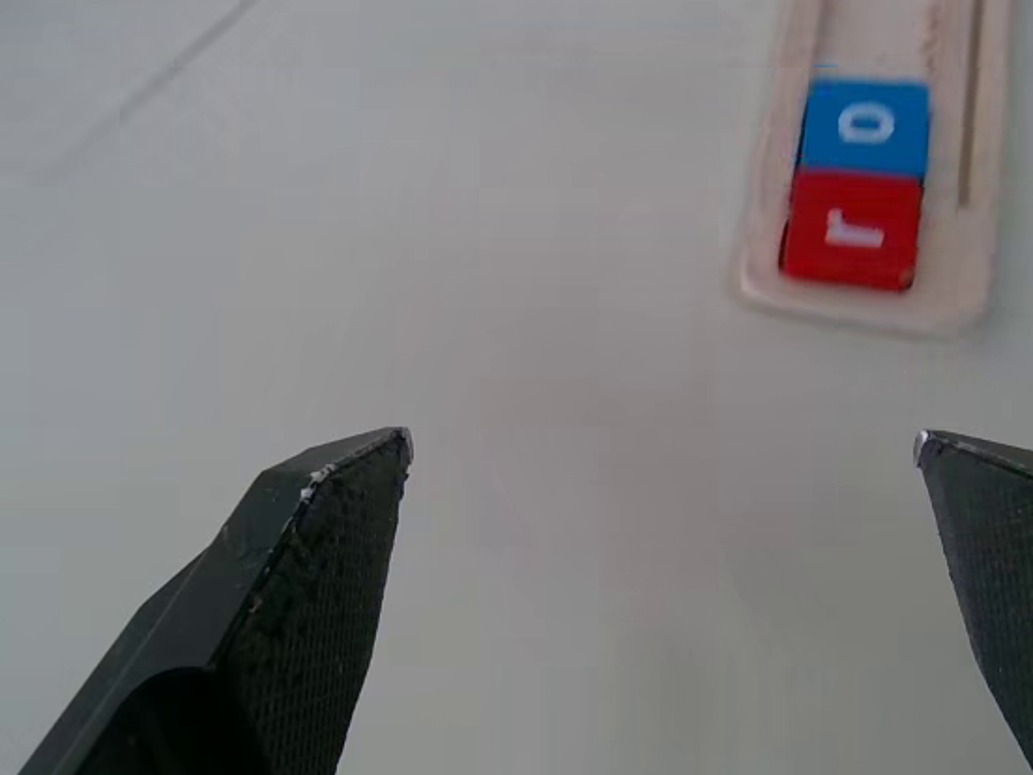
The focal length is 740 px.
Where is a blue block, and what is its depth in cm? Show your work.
Pixel: (867, 126)
Endpoints: (805, 119), (928, 131)
Span in pixels = √((928 − 805)² + (131 − 119)²) = 124 px
Real span ≈ 3.1 cm
Depth = focal length × real span ÷ span in pixels = 740 × 3.1 ÷ 124 = 18.5 cm
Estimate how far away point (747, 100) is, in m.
0.203
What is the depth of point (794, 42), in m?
0.210
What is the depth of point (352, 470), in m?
0.079
